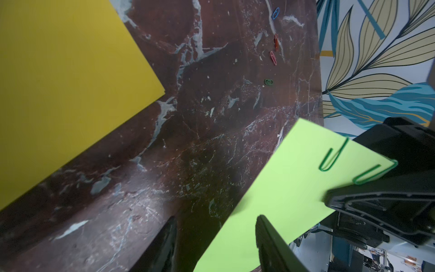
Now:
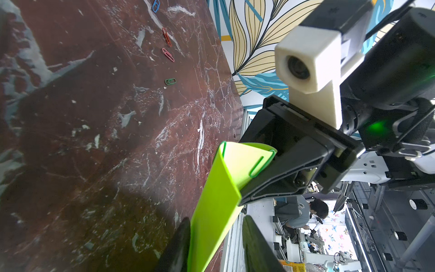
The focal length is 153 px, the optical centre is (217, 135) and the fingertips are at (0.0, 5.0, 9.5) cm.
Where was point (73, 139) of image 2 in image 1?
[200, 104]
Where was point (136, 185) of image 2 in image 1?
[223, 160]
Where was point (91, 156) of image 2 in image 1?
[206, 121]
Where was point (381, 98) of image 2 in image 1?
out of view
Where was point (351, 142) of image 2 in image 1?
out of view
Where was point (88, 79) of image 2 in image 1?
[219, 63]
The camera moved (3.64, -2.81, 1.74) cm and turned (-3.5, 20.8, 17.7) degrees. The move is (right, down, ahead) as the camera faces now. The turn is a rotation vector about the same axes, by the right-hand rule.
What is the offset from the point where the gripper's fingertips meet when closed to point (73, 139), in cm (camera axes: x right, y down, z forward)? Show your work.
Match in image 1: (200, 104)
Lens distortion: small
Without the rotation = (200, 104) rotated by (3.5, -20.8, -17.7) degrees = (127, 107)
Shift in x = 127 - 73 = 54 px
Pixels from centre = 127 - 217 = -90 px
Depth = (focal length · move right - pixels from centre · move ahead) / shift = (153 · 3.64 - (-90) · 1.74) / 54 = (556.92 - (-156.6)) / 54 = 713.52 / 54 = 13.2 cm
Right of the camera = (x - centre x) · depth / focal length = (73 - 217) · 13.2 / 153 = -12.4 cm
Down from the camera = (y - centre y) · depth / focal length = (139 - 135) · 13.2 / 153 = 0.3 cm
From the fingertips = (right, down, depth) - fingertips = (-12.4, 0.3, 13.2) - (0.0, 5.0, 9.5) = (-12.4, -4.7, 3.7) cm
Would closing now pinch that exact spot? no
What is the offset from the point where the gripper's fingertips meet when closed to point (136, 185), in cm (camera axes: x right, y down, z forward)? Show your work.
Match in image 1: (223, 160)
Lens distortion: small
Without the rotation = (223, 160) rotated by (3.5, -20.8, -17.7) degrees = (173, 157)
Shift in x = 173 - 136 = 37 px
Pixels from centre = 173 - 217 = -44 px
Depth = (focal length · move right - pixels from centre · move ahead) / shift = (153 · 3.64 - (-44) · 1.74) / 37 = (556.92 - (-76.56)) / 37 = 633.48 / 37 = 17.1 cm
Right of the camera ≈ -9.1 cm
Down from the camera ≈ 5.3 cm
From the fingertips = (right, down, depth) - fingertips = (-9.1, 5.3, 17.1) - (0.0, 5.0, 9.5) = (-9.1, 0.3, 7.6) cm
Would closing now pinch that exact spot? no
